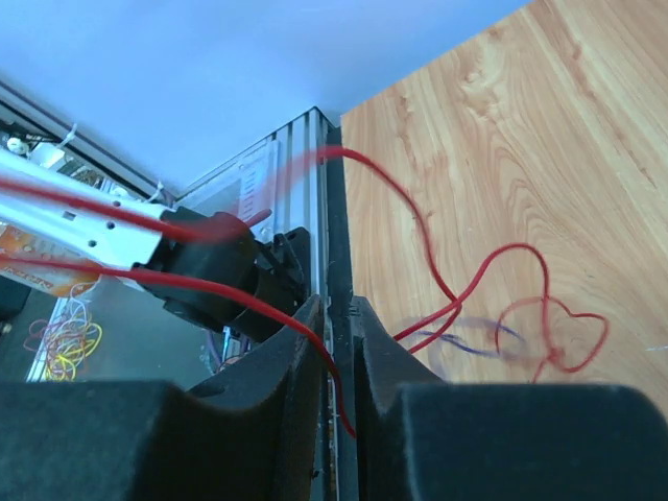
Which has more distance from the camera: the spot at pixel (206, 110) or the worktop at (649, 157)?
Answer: The spot at pixel (206, 110).
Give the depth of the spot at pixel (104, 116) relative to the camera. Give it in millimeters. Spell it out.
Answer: Six hundred eighteen millimetres.
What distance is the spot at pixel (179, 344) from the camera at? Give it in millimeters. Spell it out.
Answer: Five hundred forty millimetres.
